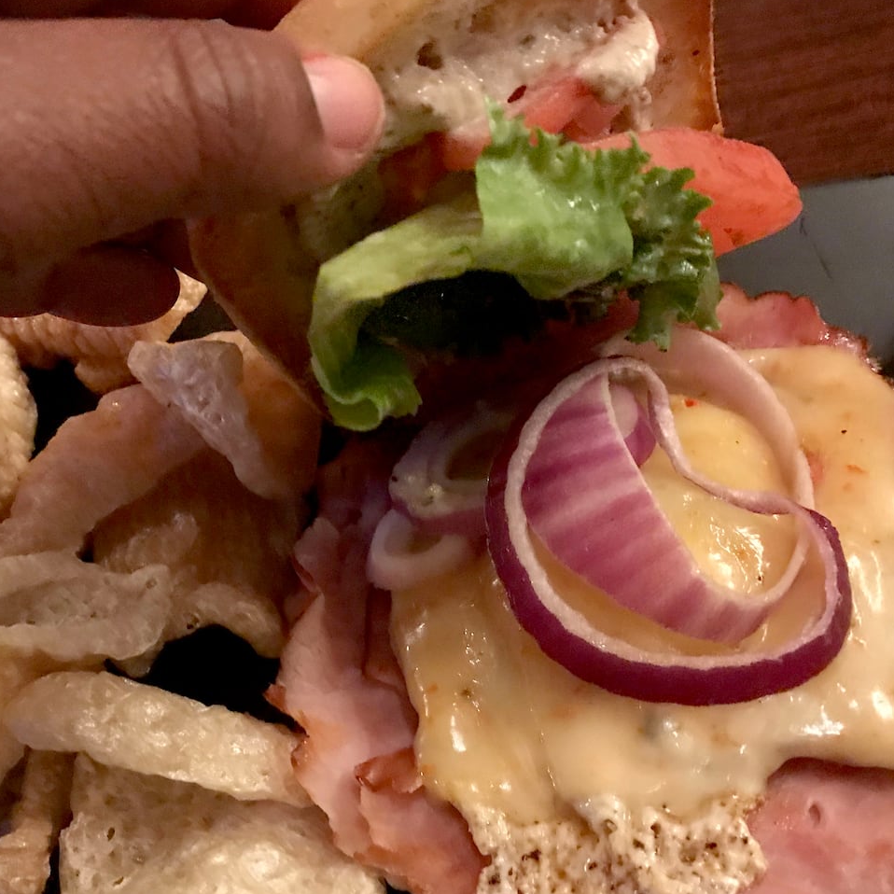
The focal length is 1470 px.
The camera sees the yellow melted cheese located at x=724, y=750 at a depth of 0.208 m.
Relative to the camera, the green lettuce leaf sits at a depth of 0.187 m.
